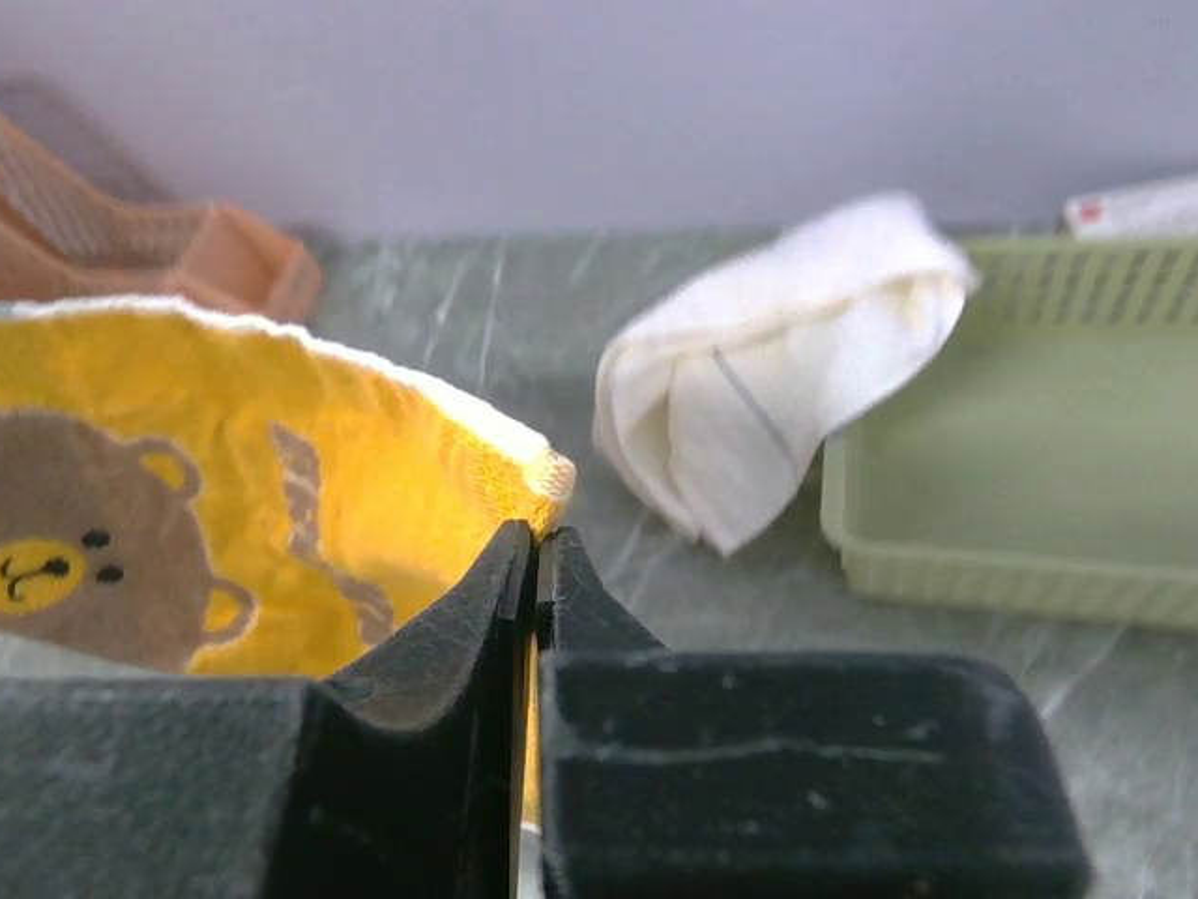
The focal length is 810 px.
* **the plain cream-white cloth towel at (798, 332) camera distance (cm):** 47.9
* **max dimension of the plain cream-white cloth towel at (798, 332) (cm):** 23.6
